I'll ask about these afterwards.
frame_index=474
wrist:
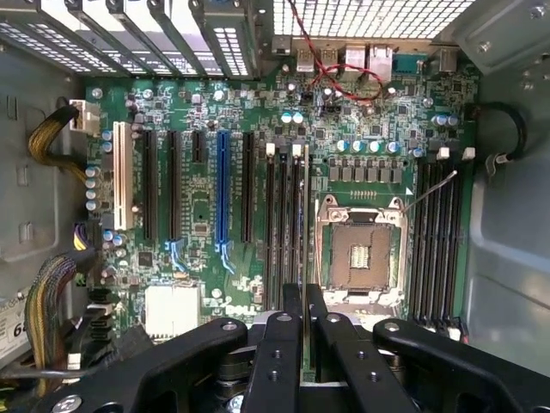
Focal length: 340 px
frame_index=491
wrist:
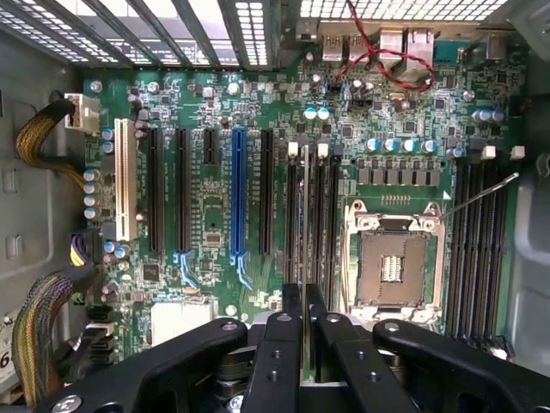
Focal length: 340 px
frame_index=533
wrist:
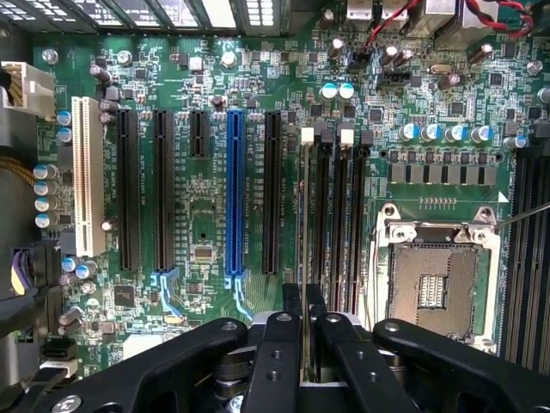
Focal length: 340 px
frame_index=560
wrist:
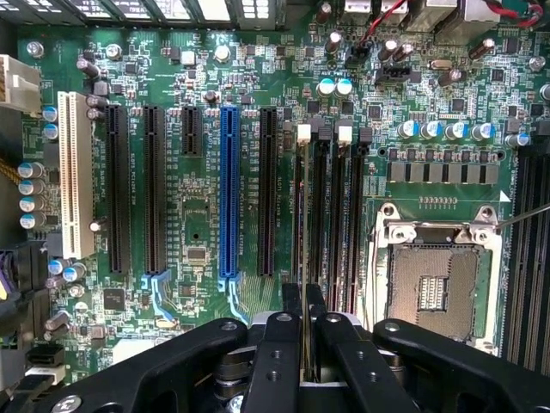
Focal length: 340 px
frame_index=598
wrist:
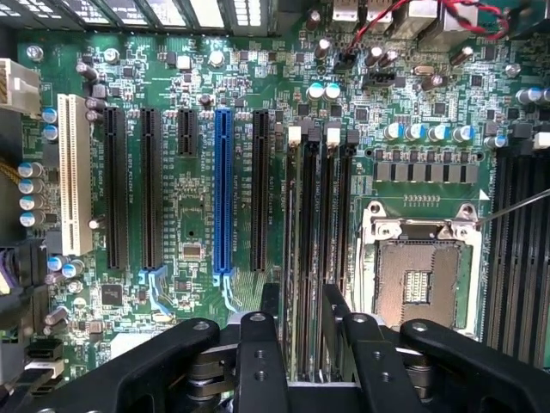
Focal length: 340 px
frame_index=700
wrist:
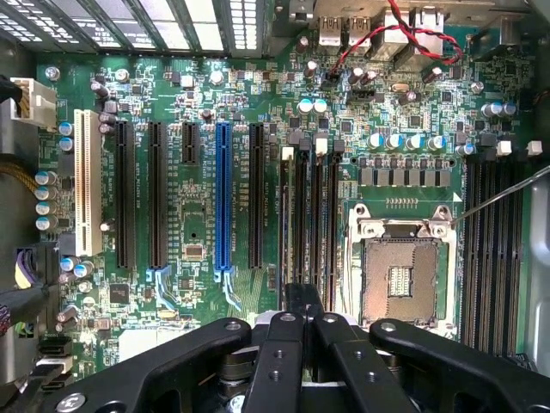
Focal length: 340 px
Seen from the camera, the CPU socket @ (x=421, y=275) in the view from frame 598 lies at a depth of 20.2 cm.
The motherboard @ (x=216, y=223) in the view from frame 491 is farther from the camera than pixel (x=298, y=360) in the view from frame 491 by 16.5 cm.
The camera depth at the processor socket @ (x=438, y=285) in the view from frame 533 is 19.7 cm.
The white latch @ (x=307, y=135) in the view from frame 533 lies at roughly 17.4 cm from the camera.
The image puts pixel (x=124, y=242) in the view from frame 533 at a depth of 18.9 cm.
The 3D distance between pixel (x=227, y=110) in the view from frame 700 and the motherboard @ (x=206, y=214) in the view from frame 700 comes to 6.7 cm.
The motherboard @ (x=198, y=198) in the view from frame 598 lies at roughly 19.6 cm from the camera.
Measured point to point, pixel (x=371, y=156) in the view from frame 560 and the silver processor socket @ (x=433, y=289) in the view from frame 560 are 8.4 cm apart.
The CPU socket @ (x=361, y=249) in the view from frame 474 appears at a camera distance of 28.4 cm.
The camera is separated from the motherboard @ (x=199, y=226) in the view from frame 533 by 19.7 cm.
